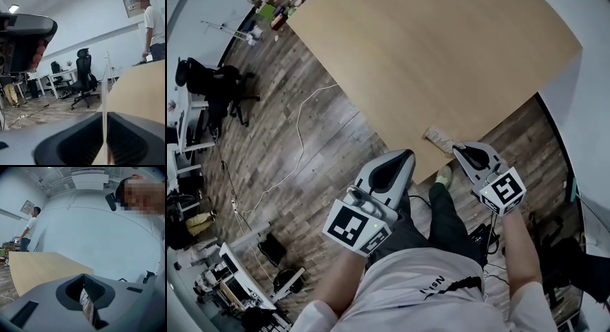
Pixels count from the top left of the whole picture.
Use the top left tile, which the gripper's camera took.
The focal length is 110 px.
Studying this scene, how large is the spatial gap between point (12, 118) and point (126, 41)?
3.885 m

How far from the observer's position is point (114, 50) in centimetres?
302.2

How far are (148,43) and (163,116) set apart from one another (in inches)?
54.54

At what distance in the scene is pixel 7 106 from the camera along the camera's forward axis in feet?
13.770

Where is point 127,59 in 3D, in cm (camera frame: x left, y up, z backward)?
(-128.0, 64.0, -292.9)

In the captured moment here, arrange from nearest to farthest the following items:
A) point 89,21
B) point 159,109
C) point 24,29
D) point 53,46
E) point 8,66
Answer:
point 24,29 → point 8,66 → point 159,109 → point 89,21 → point 53,46

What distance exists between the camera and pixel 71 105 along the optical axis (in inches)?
105.11

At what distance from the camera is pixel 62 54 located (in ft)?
13.178

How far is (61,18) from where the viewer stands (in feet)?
11.231

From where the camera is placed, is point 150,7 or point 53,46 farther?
point 53,46

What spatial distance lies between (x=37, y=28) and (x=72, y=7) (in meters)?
3.724

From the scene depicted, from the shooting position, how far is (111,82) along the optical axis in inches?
127.73

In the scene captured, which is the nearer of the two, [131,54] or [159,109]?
[159,109]

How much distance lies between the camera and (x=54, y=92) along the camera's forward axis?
3576mm

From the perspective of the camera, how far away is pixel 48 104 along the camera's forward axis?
3.227m

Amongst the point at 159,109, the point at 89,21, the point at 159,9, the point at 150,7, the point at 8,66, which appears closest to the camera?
the point at 8,66

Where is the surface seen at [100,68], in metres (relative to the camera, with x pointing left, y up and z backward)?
(-0.585, 0.445, -3.447)

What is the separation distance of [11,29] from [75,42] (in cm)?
358.1

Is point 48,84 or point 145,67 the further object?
point 48,84

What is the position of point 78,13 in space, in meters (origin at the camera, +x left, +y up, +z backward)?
(0.197, 2.154, -3.046)

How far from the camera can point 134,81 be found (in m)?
0.609

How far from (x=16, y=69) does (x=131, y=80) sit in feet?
2.045

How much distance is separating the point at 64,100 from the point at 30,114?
95.4 centimetres
